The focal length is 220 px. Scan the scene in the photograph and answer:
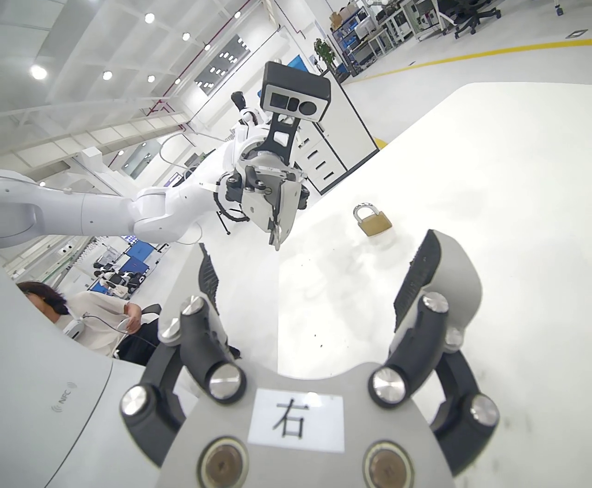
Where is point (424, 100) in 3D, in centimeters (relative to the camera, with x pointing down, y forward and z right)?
(-140.7, 233.5, 135.9)

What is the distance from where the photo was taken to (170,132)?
5.385m

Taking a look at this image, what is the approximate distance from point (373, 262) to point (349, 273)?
0.138ft

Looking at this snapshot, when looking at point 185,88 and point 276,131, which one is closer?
point 276,131

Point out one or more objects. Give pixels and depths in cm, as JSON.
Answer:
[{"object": "grey cabinet", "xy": [324, 157], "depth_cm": 199.5}, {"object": "lock", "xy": [373, 222], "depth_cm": 35.9}]

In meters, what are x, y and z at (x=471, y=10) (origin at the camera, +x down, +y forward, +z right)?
(-3.094, 2.795, 2.426)

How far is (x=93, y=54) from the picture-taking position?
10.419 ft

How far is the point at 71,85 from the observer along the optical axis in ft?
10.799

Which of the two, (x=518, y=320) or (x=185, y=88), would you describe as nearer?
(x=518, y=320)

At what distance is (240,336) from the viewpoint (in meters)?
1.817

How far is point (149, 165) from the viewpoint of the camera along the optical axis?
208.92 inches

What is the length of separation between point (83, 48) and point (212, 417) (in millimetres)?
5165

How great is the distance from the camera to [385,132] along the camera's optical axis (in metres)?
2.447

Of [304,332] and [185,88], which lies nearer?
[304,332]

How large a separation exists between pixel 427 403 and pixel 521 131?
37.2cm

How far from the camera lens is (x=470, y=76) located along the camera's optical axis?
2015mm

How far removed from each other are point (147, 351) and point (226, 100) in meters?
5.630

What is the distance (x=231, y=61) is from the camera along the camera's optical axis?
5.160 metres
